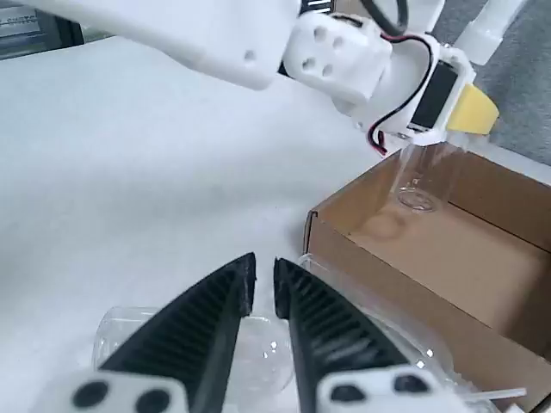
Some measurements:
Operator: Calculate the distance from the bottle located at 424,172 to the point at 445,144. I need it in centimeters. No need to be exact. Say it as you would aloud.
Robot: Three centimetres.
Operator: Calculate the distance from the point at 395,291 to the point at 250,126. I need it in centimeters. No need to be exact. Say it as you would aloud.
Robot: Twenty-six centimetres.
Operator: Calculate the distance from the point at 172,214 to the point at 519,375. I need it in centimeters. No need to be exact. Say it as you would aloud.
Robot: Twenty-five centimetres.
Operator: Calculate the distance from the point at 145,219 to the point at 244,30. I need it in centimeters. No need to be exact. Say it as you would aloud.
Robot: Twenty centimetres.
